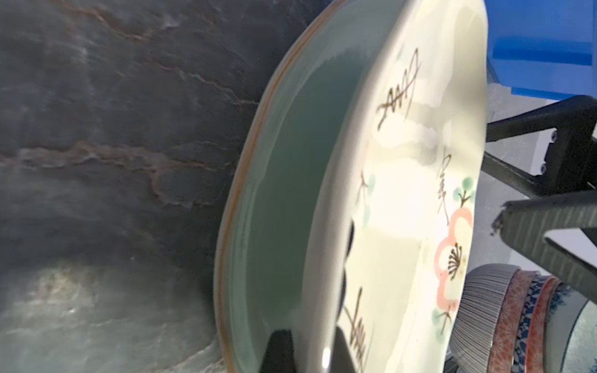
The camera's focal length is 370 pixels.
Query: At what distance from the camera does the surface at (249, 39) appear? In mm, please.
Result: 135
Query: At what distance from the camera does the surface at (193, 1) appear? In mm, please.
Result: 115
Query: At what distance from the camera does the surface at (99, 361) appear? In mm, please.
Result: 125
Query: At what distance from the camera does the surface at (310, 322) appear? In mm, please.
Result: 76
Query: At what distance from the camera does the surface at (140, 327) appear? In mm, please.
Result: 133
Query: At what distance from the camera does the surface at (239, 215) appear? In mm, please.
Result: 119
